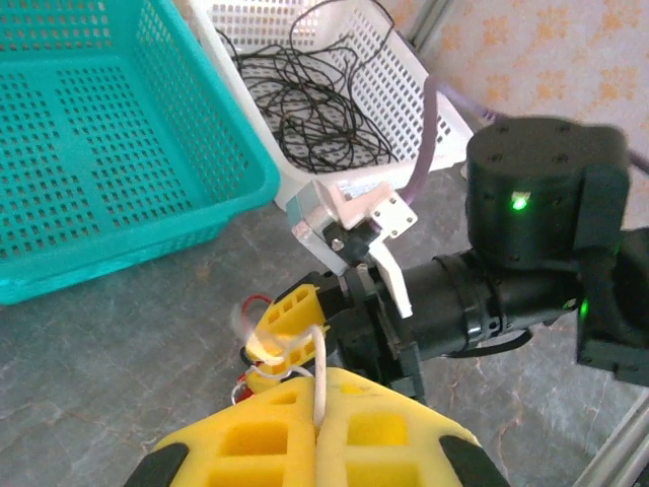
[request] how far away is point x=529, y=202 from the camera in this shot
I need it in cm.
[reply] Roughly 18.2 centimeters.
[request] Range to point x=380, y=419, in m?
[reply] Roughly 0.071 meters.
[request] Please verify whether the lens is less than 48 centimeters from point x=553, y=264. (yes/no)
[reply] Yes.
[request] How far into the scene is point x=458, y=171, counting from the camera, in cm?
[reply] Roughly 60.4 centimeters.
